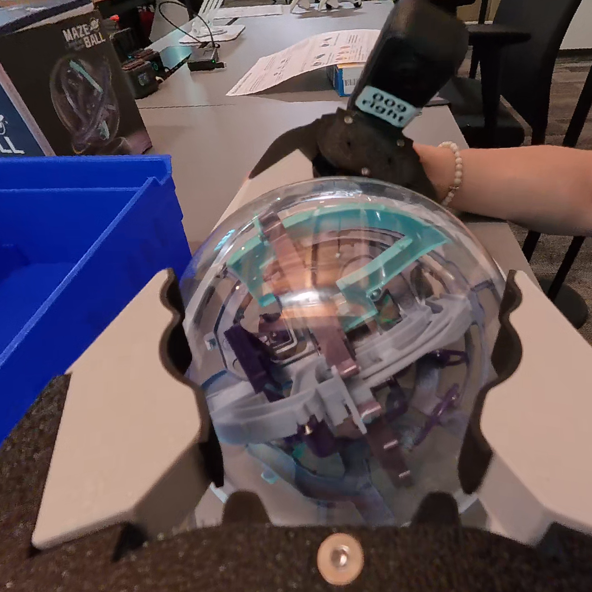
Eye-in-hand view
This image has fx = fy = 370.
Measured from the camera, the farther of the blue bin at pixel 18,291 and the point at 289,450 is the blue bin at pixel 18,291.
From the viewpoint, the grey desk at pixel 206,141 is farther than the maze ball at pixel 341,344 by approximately 48.3 cm.
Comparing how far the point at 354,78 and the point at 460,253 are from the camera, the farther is the point at 354,78.
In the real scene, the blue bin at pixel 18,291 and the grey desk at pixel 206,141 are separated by 34.1 cm, point to point.
